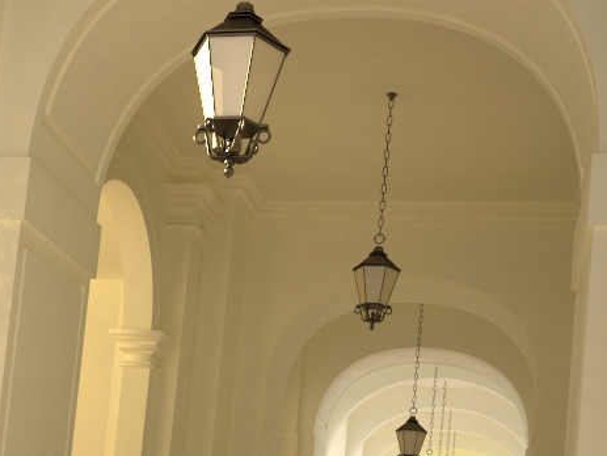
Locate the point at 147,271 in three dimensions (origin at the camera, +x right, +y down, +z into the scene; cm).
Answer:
(-188, 51, 1401)

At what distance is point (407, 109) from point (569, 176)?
8.90 ft

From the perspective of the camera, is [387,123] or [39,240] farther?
[387,123]

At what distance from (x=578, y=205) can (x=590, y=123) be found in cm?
798

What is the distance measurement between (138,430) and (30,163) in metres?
6.57

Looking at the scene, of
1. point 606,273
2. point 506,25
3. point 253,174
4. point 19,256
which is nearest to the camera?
point 606,273

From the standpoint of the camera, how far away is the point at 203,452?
576 inches

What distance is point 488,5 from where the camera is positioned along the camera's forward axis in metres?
8.55

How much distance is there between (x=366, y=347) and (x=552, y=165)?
21.8 feet

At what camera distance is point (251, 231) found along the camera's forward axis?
1653 cm

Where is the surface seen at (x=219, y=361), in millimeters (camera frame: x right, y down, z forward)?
(-1074, 1700, 14975)

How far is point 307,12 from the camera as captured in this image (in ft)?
30.3

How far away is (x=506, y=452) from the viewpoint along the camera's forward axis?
35.7m

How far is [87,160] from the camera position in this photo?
8913 mm

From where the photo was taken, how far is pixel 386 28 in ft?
37.9

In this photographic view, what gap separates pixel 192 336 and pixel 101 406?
21.7 feet

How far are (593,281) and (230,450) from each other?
941 cm

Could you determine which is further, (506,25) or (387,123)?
(387,123)

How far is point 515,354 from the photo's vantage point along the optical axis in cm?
1991

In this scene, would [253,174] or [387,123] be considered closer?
[387,123]

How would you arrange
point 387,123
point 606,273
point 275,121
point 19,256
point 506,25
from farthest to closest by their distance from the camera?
1. point 275,121
2. point 387,123
3. point 506,25
4. point 19,256
5. point 606,273

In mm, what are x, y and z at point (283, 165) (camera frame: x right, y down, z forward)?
(-264, -760, 15104)

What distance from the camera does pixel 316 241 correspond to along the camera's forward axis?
16.3 meters
